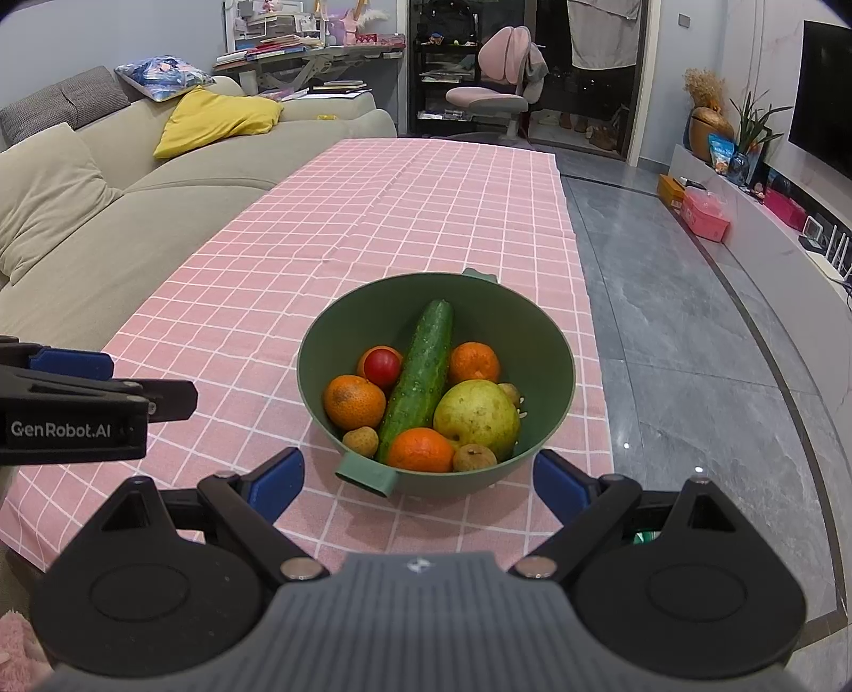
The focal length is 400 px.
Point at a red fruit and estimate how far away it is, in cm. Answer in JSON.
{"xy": [383, 366], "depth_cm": 30.0}
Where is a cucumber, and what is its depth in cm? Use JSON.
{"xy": [418, 390], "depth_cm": 29.3}
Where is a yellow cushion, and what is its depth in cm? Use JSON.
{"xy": [205, 116], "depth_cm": 107.7}
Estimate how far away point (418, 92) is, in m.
2.354
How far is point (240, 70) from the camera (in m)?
1.469
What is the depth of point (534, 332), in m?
0.314
